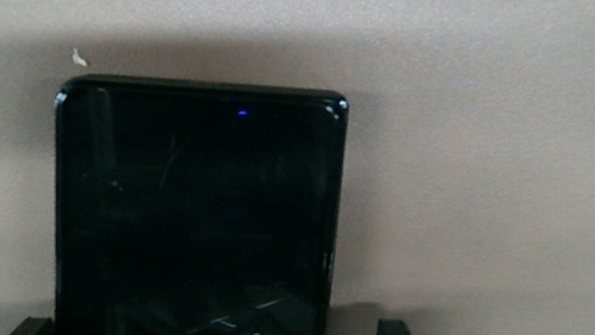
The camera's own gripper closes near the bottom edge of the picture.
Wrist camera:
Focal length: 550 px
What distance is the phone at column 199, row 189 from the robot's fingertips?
~0.057 metres.
